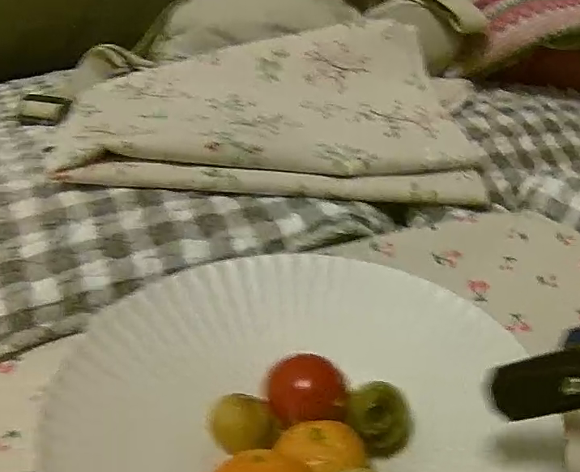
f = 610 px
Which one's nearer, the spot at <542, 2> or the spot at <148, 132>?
spot at <148, 132>
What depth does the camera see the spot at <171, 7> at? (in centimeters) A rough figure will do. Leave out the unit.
72
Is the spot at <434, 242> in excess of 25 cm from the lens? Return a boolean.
True
